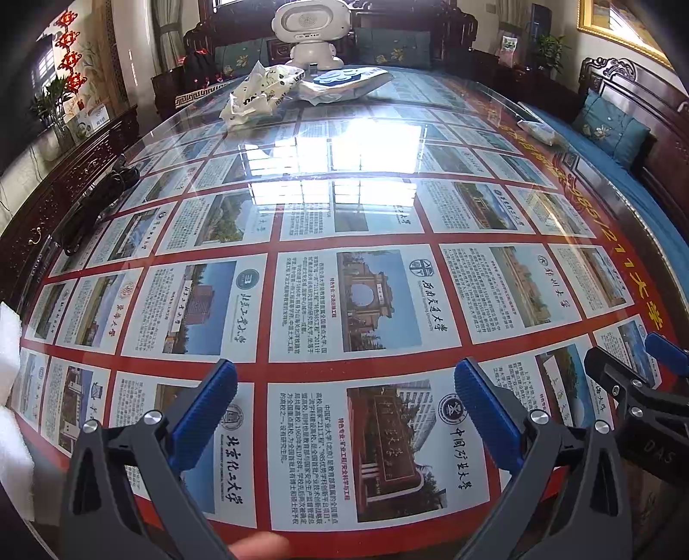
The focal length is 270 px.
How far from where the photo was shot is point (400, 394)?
0.112 meters

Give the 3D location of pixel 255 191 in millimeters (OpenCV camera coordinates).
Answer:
(-76, -81, 205)

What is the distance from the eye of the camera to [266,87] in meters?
0.301

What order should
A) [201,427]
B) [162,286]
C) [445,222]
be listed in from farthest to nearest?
1. [445,222]
2. [162,286]
3. [201,427]

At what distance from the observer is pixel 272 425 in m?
0.103

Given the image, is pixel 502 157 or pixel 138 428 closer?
pixel 138 428

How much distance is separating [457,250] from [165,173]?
1.072 feet

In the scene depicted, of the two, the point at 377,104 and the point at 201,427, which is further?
the point at 377,104

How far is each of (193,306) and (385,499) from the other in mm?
144

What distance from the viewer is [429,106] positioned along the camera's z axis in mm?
374

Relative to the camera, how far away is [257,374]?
117 millimetres

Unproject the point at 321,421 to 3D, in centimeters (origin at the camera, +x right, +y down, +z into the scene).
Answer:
(-1.1, 5.9, 10.5)

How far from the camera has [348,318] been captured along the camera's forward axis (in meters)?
0.135

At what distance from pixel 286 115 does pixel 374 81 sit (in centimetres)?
18.5

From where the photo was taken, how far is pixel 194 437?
0.067 metres

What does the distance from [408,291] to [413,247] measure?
1.40 inches

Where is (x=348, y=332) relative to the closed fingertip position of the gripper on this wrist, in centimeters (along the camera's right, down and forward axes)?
(0.1, -1.2, 0.0)

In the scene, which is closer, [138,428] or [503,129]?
[138,428]

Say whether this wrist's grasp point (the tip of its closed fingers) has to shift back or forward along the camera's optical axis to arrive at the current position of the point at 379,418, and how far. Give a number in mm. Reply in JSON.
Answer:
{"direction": "back", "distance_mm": 25}

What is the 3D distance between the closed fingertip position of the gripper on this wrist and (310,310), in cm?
3.0

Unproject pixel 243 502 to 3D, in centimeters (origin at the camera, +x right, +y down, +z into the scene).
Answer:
(-4.4, 9.4, 8.0)

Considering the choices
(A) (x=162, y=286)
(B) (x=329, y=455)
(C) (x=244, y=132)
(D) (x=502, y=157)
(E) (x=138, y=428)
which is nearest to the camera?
(E) (x=138, y=428)

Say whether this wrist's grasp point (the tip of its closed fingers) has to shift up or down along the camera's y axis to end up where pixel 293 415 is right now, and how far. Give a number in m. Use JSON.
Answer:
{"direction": "down", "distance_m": 0.022}

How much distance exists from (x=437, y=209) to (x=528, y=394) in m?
0.144

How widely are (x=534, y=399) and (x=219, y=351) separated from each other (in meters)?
0.167

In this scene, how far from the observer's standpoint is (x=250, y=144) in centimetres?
27.1

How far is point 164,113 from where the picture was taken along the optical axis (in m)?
1.186
